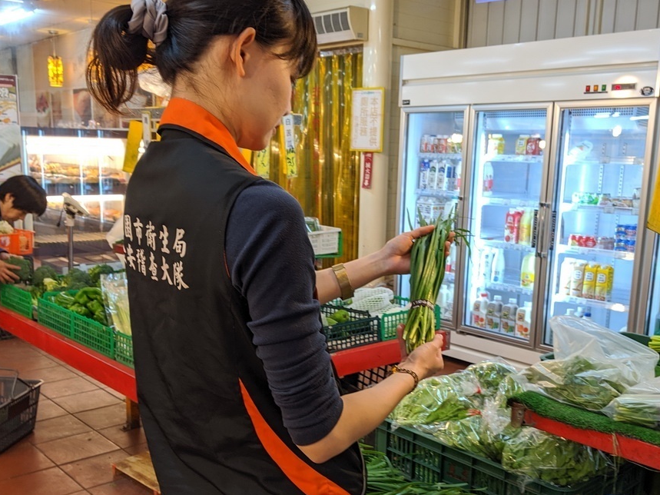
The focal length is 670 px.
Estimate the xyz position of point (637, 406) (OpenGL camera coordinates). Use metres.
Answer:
(0.92, -0.48, -1.97)

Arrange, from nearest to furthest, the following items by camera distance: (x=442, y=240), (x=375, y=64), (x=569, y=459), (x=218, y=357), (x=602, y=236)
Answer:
(x=218, y=357) < (x=442, y=240) < (x=569, y=459) < (x=602, y=236) < (x=375, y=64)

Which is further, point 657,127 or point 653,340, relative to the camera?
point 657,127

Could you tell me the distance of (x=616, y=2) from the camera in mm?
5505

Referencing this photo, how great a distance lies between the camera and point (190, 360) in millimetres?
1136

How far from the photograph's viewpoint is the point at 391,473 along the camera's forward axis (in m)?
2.57

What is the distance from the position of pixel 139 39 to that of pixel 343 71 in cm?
550

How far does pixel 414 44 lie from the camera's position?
251 inches

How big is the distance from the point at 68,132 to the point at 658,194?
5.73 m

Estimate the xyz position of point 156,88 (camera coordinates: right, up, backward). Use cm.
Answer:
(-38, 35, -150)

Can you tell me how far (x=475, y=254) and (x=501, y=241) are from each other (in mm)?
362

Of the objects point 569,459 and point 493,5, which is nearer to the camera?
point 569,459

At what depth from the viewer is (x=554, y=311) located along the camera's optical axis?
5318 millimetres

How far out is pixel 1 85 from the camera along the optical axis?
6.34m

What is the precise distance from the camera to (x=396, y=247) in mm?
1997

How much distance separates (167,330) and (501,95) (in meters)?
4.44

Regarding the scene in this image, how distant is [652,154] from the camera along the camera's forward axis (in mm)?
4290

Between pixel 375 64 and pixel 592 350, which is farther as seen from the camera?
pixel 375 64

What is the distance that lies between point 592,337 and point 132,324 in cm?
175

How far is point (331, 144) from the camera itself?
267 inches

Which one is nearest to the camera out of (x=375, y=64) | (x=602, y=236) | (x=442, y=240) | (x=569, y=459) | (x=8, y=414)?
(x=442, y=240)

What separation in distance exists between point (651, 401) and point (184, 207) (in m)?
1.57

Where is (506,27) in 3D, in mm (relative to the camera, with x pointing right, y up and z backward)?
(1668, 2075, -6297)
